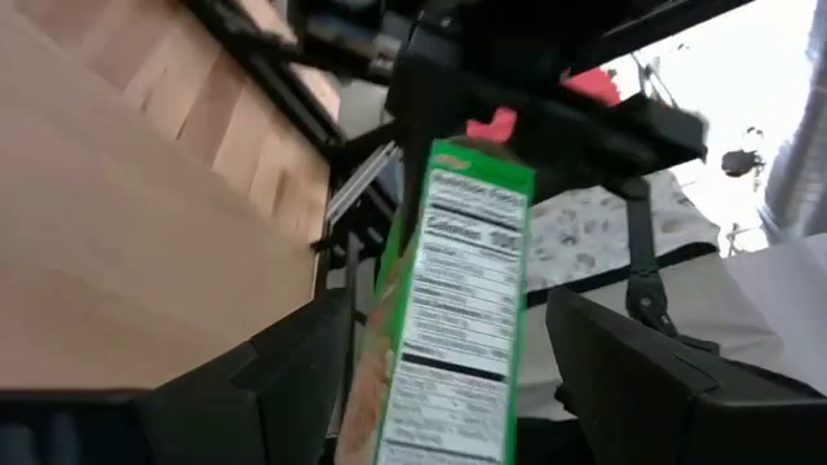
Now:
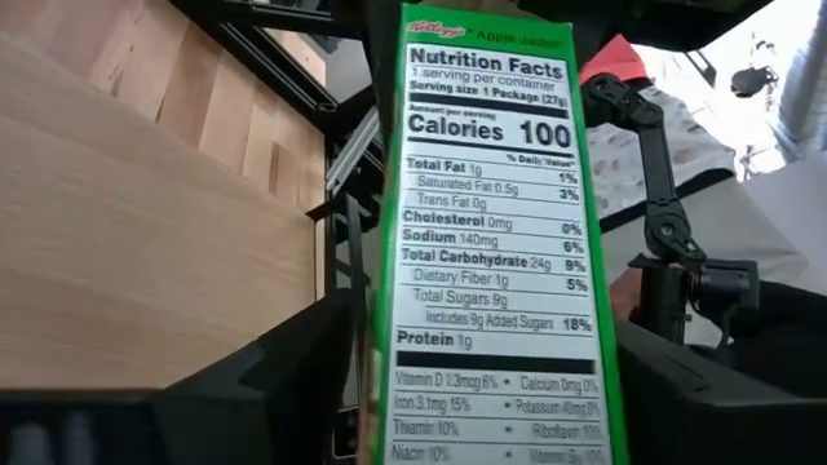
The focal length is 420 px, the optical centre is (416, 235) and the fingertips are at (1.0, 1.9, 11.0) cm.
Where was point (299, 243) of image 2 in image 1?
[298, 271]
